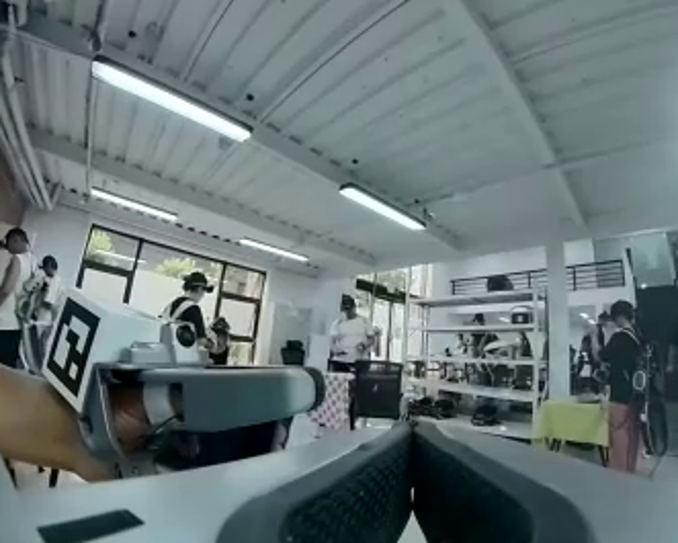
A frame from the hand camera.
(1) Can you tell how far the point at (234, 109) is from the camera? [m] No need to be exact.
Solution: 2.6
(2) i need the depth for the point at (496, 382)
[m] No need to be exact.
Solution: 3.7
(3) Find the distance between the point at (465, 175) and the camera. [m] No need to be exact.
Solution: 3.0
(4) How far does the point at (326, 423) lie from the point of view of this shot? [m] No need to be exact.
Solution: 3.2
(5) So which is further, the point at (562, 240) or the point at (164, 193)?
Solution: point at (164, 193)
